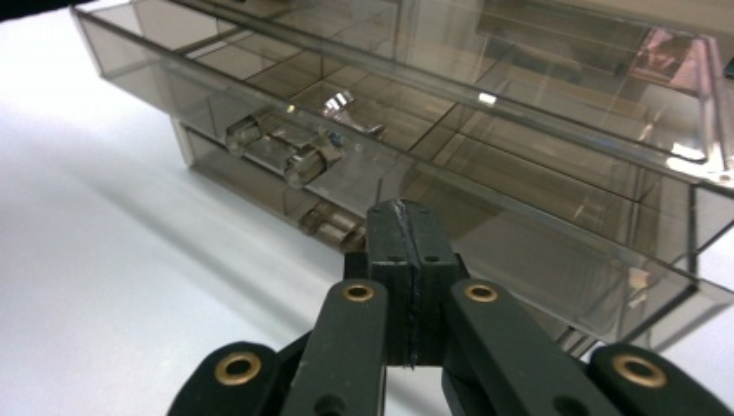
In the real scene, the surface at 461,269 and the surface at 94,318 are separated by 167 mm, point to point.
Of the two, the surface at 187,340 and the surface at 461,269, the farther is the surface at 187,340.
Of the surface at 144,139 and the surface at 644,309, the more distant from the viewpoint is the surface at 144,139.
